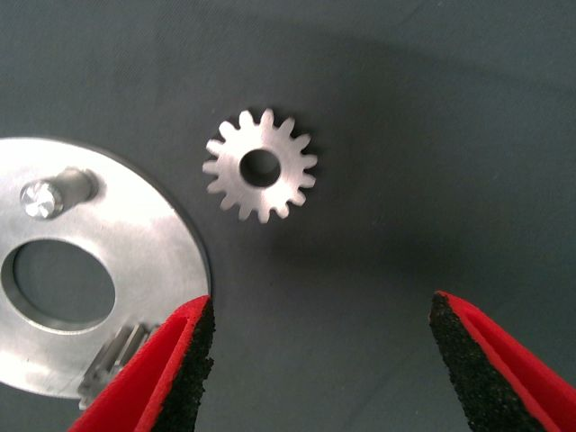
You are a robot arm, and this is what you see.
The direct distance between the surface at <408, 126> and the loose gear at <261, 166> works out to 7 cm.
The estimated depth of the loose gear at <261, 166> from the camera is 15 cm.
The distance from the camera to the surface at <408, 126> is 15 cm.
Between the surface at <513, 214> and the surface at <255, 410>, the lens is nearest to the surface at <513, 214>.
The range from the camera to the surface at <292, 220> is 16 cm.
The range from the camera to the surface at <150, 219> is 15 cm.
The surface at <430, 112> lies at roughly 15 cm from the camera.
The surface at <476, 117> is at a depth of 15 cm.
